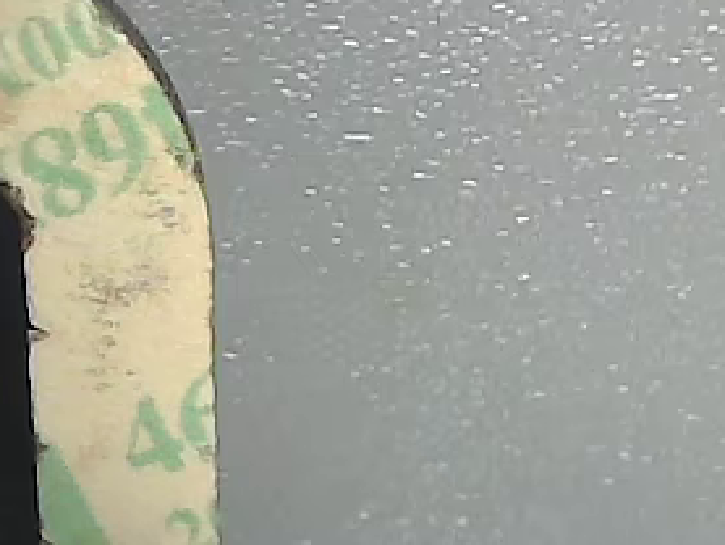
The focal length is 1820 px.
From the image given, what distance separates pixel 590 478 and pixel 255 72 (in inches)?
1.75

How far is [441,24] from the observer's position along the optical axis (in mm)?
129

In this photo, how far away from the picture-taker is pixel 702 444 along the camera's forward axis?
0.147 metres

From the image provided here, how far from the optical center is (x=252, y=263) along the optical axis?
13.4cm

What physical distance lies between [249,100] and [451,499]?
3.8 cm

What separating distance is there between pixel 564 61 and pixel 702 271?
21 mm

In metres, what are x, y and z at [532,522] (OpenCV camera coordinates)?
(0.014, 0.020, 0.147)

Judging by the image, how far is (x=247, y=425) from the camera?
0.140m

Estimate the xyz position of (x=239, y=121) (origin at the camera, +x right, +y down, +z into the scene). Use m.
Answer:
(-0.009, -0.011, 0.130)

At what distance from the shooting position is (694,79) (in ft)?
0.439

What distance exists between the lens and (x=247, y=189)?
132mm

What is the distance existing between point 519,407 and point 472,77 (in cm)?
2.8

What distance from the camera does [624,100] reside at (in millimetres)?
134

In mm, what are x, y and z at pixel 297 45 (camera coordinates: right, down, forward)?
(-5, -16, 128)

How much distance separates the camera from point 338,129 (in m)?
0.131

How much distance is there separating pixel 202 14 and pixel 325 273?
2.2 cm

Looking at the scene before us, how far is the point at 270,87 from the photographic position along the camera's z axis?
5.08 inches
